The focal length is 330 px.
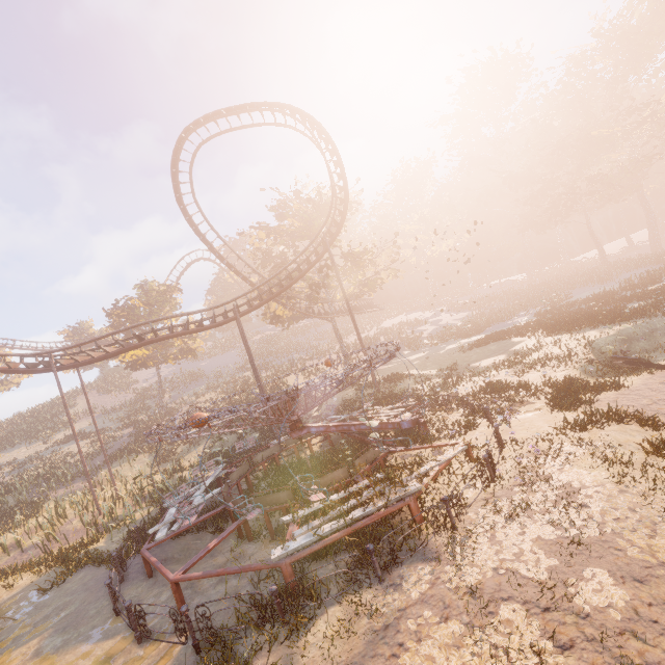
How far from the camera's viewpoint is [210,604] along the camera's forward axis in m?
8.03

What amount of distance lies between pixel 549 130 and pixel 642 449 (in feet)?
201

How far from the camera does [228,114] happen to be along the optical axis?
23.5 metres

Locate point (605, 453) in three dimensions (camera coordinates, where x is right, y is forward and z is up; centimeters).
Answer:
(672, 820, -298)

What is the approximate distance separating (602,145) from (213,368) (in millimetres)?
67313

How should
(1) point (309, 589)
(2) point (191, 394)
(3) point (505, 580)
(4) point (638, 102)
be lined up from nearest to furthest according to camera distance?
1. (3) point (505, 580)
2. (1) point (309, 589)
3. (2) point (191, 394)
4. (4) point (638, 102)

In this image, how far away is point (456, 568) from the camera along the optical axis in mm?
6117

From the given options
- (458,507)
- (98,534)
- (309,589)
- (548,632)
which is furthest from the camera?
(98,534)

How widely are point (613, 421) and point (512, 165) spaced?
224 feet

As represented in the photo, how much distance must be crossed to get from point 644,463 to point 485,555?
4.66m

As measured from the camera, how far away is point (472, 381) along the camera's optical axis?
735 inches

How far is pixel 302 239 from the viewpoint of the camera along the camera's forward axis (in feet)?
105

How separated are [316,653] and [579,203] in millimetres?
61060

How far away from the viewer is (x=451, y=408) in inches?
595

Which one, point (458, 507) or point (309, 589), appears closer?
point (309, 589)

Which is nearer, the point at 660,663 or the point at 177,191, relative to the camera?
the point at 660,663

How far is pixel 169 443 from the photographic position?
94.8 ft

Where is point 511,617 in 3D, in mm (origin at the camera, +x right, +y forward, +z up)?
(2653, 4922, -4222)

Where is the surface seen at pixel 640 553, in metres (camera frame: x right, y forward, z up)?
(4.98, 5.38, -3.57)

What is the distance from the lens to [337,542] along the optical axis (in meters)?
8.39

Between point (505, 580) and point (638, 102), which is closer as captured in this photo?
point (505, 580)

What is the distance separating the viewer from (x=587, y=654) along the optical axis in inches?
165

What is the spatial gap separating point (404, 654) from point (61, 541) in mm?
19464
